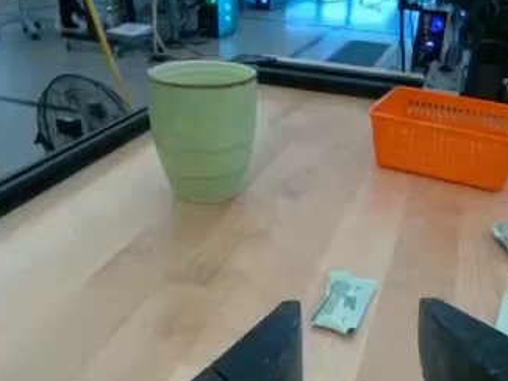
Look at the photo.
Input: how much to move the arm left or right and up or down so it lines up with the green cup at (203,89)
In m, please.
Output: Left 0.088 metres, up 0.024 metres
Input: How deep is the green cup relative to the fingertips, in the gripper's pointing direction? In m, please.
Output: 0.282 metres
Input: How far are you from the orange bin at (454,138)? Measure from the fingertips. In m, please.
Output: 0.378 metres
